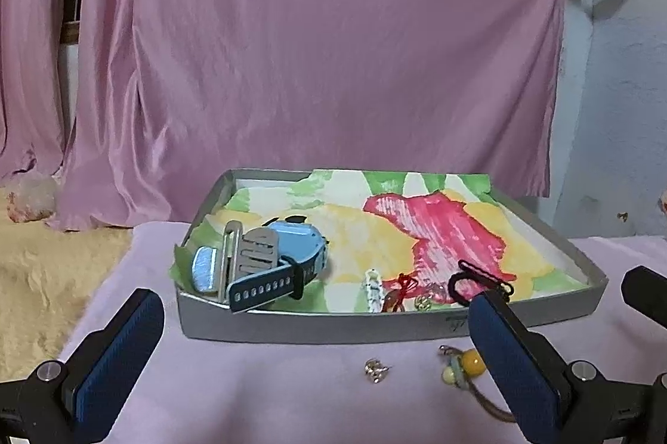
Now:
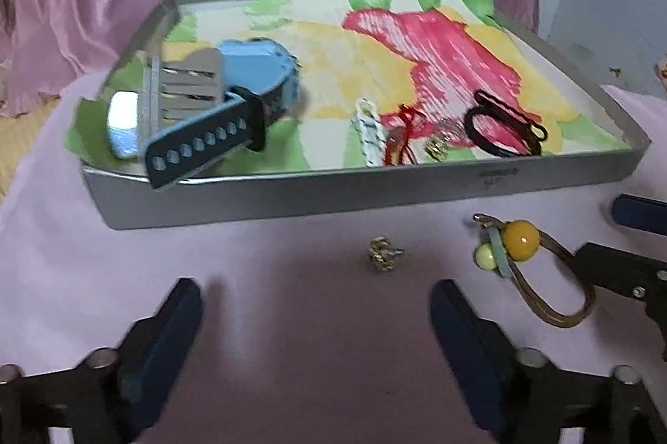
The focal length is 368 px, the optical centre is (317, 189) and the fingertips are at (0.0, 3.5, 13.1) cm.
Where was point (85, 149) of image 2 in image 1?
[181, 280]
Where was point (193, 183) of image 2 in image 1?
[254, 312]
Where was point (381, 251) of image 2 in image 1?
[374, 368]
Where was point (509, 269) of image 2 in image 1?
[466, 383]
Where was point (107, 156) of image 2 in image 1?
[191, 288]
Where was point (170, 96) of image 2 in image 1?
[244, 257]
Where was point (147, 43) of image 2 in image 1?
[213, 208]
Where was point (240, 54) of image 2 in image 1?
[288, 232]
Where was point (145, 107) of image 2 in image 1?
[229, 263]
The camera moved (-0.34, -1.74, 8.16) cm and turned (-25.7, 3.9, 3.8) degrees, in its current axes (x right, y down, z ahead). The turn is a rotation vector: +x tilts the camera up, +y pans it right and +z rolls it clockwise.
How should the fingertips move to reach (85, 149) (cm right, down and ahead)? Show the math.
In image 1: (181, 280)
Lens distortion: too large to triangulate
Depth: about 12.4 cm
Right of the camera: about -9.2 cm
Down from the camera: about -1.6 cm
From the fingertips = (right, down, depth) - fingertips = (-9.2, -1.6, 12.4) - (0.0, 3.5, 13.1) = (-9.2, -5.1, -0.7) cm
Is that point where the fingertips would close? no
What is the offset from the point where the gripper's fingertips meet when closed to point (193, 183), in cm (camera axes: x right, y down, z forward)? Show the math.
In image 1: (254, 312)
Lens distortion: small
Corrected for the turn = (254, 312) rotated by (25.7, -3.9, -3.8) degrees = (234, 148)
Disparity in x = 234 - 193 = 41 px
Pixels from centre = 234 - 317 = -83 px
Depth = (focal length * move right - pixels from centre * move ahead) / disparity = (368 * (-0.34) - (-83) * 8.16) / 41 = (-125.12 - (-677.28)) / 41 = 552.16 / 41 = 13.5 cm
Right of the camera: about -4.8 cm
Down from the camera: about -0.2 cm
From the fingertips = (right, down, depth) - fingertips = (-4.8, -0.2, 13.5) - (0.0, 3.5, 13.1) = (-4.8, -3.7, 0.4) cm
Is that point where the fingertips would close? no
